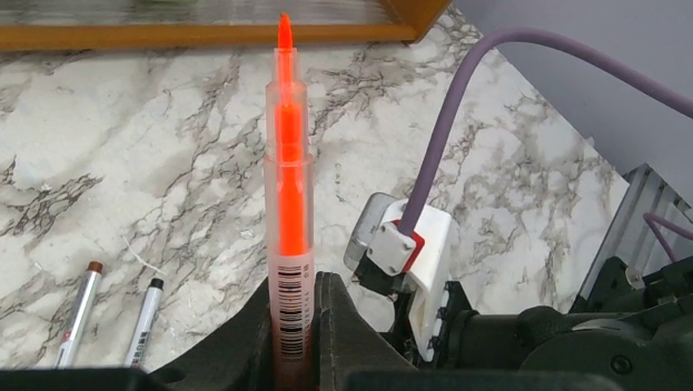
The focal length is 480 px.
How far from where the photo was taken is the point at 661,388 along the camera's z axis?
150 millimetres

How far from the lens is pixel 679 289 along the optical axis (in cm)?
21.5

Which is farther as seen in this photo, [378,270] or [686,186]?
[686,186]

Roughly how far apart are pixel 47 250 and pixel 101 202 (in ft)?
0.16

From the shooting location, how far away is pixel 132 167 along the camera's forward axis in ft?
1.21

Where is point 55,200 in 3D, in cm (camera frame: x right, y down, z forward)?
(-20.5, 0.3, 32.8)

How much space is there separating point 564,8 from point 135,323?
65.5 cm

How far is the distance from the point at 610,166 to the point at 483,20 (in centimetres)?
28.0

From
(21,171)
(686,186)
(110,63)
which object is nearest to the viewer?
(21,171)

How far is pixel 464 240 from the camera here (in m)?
0.49

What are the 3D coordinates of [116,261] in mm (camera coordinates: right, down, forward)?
(-161, 46, 327)

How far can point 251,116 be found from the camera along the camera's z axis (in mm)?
444

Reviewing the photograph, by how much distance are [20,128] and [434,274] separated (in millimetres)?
313

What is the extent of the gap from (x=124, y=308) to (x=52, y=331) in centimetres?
4.4

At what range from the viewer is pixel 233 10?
0.50 metres

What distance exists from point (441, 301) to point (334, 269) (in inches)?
6.20

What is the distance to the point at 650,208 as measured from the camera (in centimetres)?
67.8

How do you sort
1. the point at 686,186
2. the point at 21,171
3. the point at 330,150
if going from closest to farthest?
the point at 21,171 → the point at 330,150 → the point at 686,186

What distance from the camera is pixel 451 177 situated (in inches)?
20.76

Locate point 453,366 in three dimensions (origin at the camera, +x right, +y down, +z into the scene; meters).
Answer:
(0.057, 0.091, 0.254)

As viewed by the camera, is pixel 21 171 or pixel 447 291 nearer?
pixel 447 291

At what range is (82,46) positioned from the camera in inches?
14.85

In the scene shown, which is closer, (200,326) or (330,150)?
(200,326)
